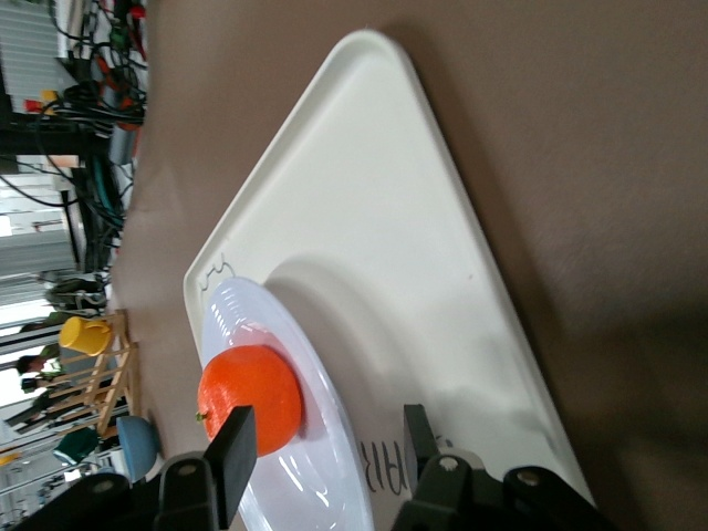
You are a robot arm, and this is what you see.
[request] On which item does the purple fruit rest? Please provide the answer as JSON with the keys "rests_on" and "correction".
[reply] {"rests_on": "plate", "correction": "The fruit is orange, not purple."}
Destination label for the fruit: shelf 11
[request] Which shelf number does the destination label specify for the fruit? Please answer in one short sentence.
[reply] The label specifies shelf 11.
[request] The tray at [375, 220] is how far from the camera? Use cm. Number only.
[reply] 20.7
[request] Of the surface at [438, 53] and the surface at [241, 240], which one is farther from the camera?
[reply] surface at [241, 240]
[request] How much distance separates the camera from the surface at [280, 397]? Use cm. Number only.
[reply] 27.5
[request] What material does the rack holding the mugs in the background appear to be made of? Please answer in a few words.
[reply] It appears to be wood.
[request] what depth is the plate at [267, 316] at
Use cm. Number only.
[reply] 26.9
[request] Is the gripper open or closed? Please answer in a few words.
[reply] The gripper is open.
